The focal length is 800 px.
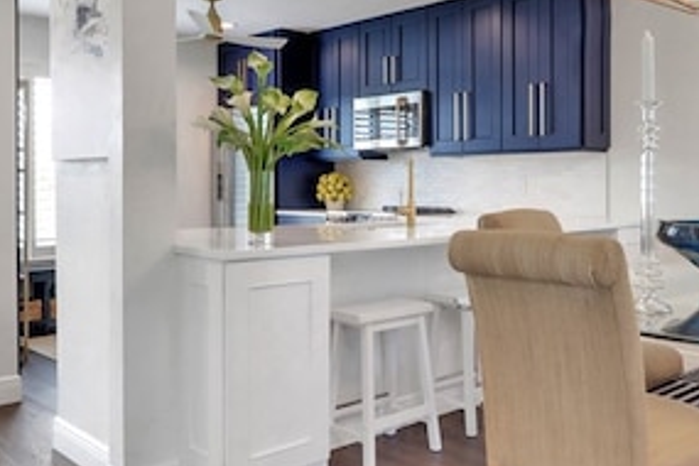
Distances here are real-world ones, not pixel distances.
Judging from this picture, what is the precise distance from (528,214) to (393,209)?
10.5 feet

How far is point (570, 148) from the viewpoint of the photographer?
15.8 ft

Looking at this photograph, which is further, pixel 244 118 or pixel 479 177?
pixel 479 177

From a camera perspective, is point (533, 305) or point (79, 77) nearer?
point (533, 305)

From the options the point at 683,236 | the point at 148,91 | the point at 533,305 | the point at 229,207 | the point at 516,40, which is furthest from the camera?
the point at 229,207

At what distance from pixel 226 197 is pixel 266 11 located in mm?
1819

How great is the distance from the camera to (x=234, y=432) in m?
2.74

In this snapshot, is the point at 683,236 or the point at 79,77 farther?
the point at 79,77

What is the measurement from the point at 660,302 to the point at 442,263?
1626mm

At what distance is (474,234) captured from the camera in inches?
76.3

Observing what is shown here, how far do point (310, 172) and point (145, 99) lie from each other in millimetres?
4219

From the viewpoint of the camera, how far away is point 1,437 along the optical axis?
3.69m

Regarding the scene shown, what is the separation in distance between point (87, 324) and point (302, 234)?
0.96 meters

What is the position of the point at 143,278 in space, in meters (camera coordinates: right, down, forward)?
(-0.71, 0.16, 2.83)

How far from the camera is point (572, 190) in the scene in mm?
5077

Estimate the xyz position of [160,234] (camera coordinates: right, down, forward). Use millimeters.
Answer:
(-658, 4, 2876)

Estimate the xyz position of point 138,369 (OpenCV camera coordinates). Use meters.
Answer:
(-0.73, 0.47, 2.84)

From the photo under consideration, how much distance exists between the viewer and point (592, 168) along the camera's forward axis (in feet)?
16.2

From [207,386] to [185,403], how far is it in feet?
0.66

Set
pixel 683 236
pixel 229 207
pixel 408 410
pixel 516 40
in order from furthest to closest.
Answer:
pixel 229 207
pixel 516 40
pixel 408 410
pixel 683 236

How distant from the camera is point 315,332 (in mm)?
2944

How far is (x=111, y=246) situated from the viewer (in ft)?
9.36

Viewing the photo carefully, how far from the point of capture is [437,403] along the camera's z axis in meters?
3.75
